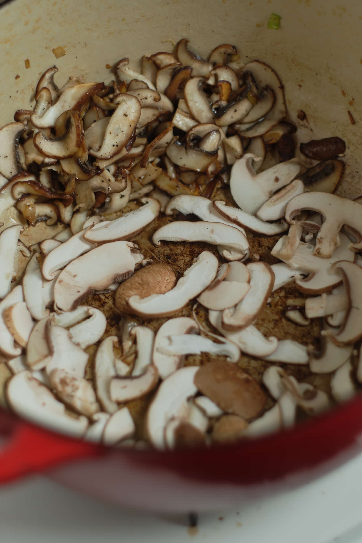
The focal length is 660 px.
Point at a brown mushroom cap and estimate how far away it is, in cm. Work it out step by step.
Position in the image: (230, 388)
Opposite edges: (199, 368), (262, 408)
Span in the image = sqrt((262 - 199)**2 + (408 - 368)**2) = 75 px
True span ~ 3.7 cm
Depth = focal length * true span / span in the image = 660 * 3.7 / 75 = 32.6 cm
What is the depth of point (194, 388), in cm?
33.1
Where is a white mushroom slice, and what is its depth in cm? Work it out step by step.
Position in the image: (207, 234)
Opposite edges: (156, 230), (248, 245)
Span in the image = sqrt((248 - 156)**2 + (245 - 230)**2) = 93 px
True span ~ 5.4 cm
Depth = focal length * true span / span in the image = 660 * 5.4 / 93 = 38.3 cm
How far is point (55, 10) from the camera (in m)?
0.359
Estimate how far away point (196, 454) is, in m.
0.240
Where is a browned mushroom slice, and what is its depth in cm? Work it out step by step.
Position in the image: (62, 141)
Opposite edges: (39, 152), (81, 129)
Span in the image = sqrt((81 - 39)**2 + (152 - 129)**2) = 48 px
True span ~ 2.7 cm
Depth = focal length * true span / span in the image = 660 * 2.7 / 48 = 37.1 cm
